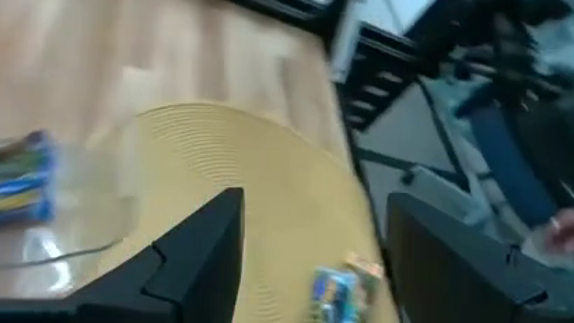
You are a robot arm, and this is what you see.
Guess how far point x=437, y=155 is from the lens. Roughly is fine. Approximately 104 inches.
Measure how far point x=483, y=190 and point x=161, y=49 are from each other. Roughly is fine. Approximately 83 inches.
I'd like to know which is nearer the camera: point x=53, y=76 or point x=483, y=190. Point x=53, y=76.
